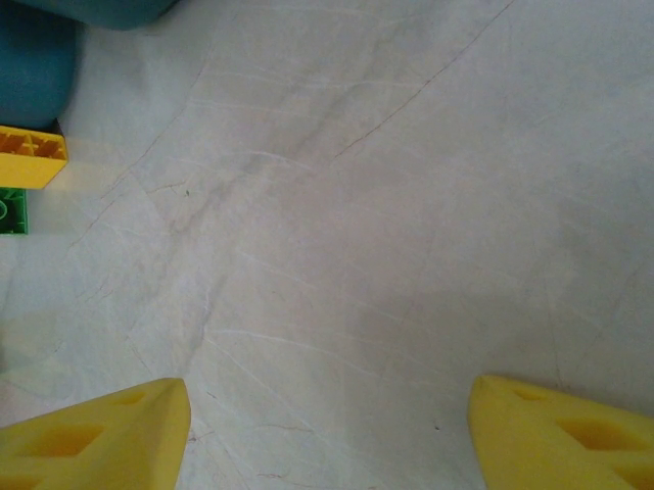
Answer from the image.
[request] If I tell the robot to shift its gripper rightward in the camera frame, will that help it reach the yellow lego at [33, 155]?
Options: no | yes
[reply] no
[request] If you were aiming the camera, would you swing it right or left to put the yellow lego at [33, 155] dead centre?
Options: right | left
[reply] left
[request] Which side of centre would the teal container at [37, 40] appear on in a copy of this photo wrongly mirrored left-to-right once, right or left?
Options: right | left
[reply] right
